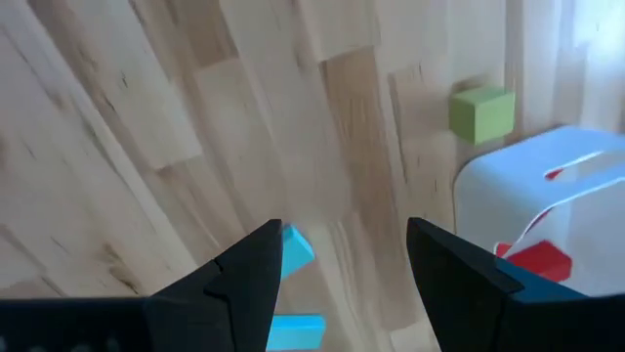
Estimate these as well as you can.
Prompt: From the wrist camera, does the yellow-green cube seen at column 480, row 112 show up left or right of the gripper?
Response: right

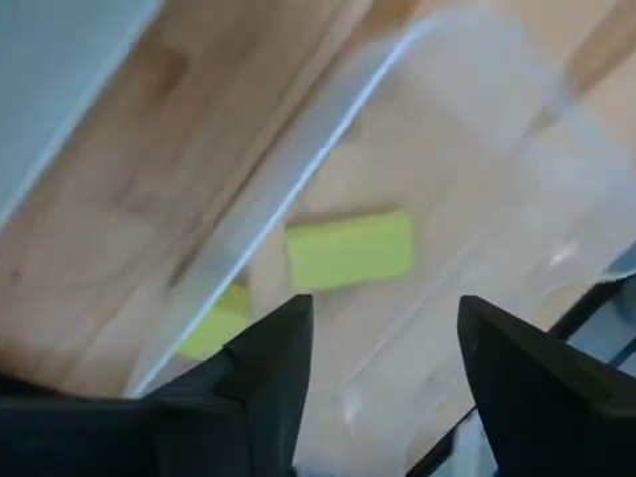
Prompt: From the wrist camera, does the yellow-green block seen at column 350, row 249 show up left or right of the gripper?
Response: left

